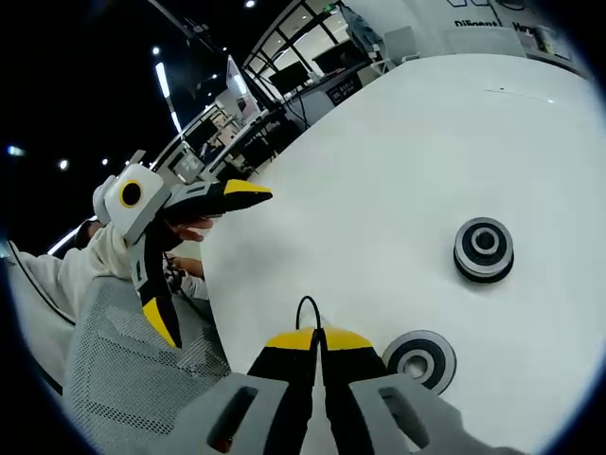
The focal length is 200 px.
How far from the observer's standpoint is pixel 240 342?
0.589 ft

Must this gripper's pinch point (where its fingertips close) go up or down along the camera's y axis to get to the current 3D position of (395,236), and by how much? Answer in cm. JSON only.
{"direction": "up", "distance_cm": 5.9}

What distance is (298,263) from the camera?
0.674 ft

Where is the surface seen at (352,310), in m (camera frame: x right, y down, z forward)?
(0.030, 0.057, 0.140)

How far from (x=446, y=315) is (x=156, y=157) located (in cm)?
582.3

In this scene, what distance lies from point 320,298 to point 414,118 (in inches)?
11.76

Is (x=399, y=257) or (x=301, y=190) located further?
(x=301, y=190)

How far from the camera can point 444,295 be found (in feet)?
0.346

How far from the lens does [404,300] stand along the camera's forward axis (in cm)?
12.1

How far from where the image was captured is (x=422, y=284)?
0.120m

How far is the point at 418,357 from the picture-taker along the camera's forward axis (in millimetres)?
82

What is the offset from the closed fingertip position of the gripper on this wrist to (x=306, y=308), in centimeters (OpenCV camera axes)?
(-0.9, 0.3, 3.9)

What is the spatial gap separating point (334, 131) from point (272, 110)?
0.329 m

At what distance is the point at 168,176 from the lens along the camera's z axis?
402.4cm

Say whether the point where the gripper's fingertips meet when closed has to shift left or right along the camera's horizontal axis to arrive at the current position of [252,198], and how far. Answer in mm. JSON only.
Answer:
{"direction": "left", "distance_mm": 60}

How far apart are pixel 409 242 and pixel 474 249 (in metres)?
0.059

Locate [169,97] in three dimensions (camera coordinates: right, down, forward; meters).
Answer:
(-2.623, -2.502, 2.323)

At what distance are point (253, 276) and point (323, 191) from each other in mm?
142

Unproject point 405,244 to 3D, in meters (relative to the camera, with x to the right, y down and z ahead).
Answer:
(0.074, 0.008, 0.147)

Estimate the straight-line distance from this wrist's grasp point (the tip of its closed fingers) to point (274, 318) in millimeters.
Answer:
68

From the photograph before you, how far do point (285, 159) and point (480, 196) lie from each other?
41.4cm

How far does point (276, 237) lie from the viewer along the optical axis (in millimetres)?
262

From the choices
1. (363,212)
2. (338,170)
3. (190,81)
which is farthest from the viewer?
(190,81)

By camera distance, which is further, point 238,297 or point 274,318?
point 238,297

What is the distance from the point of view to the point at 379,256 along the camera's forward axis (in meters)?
0.156

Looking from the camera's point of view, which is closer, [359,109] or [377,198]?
[377,198]

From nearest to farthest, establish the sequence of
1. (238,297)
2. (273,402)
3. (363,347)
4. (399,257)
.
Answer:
(273,402), (363,347), (399,257), (238,297)
